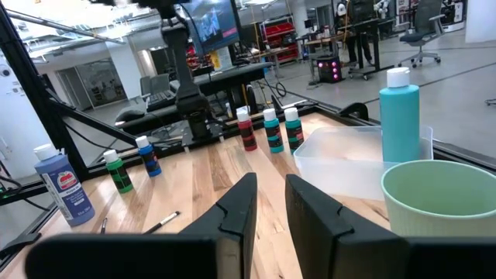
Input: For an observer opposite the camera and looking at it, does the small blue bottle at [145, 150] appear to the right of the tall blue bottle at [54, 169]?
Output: No.
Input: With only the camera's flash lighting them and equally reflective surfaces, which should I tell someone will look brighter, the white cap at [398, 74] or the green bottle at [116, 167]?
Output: The white cap.
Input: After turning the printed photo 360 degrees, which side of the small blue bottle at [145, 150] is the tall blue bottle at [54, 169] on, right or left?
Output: Left.
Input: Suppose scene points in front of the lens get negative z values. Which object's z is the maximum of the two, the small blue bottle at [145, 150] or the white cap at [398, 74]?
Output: The white cap.
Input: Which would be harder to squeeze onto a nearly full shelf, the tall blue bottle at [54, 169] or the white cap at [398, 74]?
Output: The tall blue bottle.
